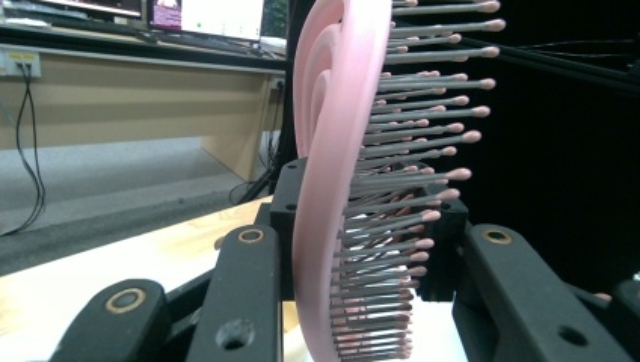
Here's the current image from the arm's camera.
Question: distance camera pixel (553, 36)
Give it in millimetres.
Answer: About 941 millimetres.

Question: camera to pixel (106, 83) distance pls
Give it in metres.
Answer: About 1.276 metres.

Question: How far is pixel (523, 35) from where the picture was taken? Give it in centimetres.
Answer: About 98.1 centimetres from the camera.

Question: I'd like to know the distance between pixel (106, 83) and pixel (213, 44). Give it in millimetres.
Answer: Around 492 millimetres.

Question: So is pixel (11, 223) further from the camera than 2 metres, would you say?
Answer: no

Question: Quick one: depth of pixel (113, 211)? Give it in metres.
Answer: I'd say 1.506 metres.

